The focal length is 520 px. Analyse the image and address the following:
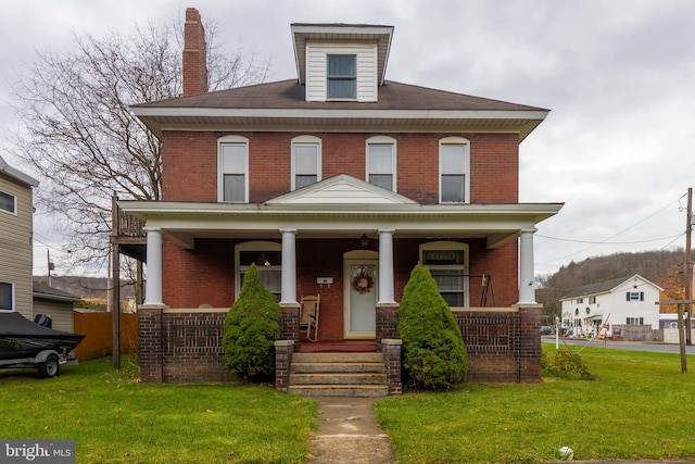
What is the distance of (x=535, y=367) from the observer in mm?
10977

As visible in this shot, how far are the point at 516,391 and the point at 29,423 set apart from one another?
800cm

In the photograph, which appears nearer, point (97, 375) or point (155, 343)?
point (155, 343)

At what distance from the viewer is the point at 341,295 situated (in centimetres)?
1328

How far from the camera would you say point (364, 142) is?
43.8 ft

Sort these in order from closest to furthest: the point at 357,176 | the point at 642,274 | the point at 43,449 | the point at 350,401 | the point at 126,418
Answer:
the point at 43,449 < the point at 126,418 < the point at 350,401 < the point at 357,176 < the point at 642,274

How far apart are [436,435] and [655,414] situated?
12.0 feet

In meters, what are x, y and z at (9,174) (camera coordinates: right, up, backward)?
(-10.35, 1.76, -15.85)

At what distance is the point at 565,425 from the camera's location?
687 cm

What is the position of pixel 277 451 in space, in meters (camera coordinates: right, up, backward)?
(-0.78, -2.45, -5.80)

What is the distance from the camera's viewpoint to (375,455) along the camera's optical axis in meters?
5.86

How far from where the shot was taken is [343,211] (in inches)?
436

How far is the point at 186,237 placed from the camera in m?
12.5

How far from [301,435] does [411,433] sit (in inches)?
55.0

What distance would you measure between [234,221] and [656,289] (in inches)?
2508

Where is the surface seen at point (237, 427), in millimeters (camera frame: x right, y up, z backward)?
(-1448, -2568, -6809)

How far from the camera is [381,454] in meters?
5.89

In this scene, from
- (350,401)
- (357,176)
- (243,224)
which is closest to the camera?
(350,401)

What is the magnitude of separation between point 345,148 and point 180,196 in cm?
435

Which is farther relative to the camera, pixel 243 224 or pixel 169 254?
pixel 169 254

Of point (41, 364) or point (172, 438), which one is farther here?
point (41, 364)

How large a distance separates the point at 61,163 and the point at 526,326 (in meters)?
18.2

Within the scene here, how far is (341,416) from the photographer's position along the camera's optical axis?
26.1 ft
